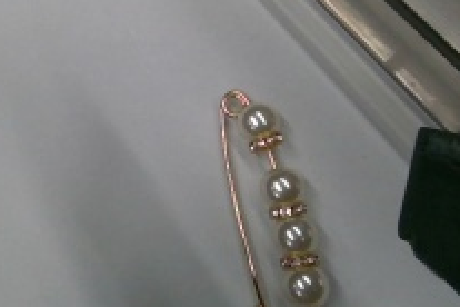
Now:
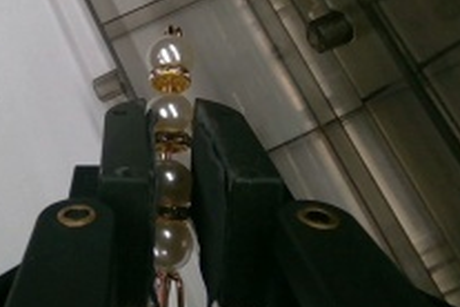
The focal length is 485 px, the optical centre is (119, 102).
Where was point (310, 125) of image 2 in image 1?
out of view
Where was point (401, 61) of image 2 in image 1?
out of view
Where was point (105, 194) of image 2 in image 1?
on the gripper
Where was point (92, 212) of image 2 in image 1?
on the gripper
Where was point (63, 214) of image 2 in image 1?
on the gripper
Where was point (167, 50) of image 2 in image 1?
out of view
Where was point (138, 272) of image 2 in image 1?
on the gripper
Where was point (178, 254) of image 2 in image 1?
on the gripper
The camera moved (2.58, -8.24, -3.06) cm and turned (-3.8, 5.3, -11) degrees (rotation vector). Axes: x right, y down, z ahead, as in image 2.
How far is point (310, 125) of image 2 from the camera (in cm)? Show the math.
Same point in image 1: out of view, so can't triangulate
Depth by eye ≈ 19.4 cm
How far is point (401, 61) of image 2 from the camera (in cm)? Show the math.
Same point in image 1: out of view, so can't triangulate
Depth by eye ≈ 13.4 cm
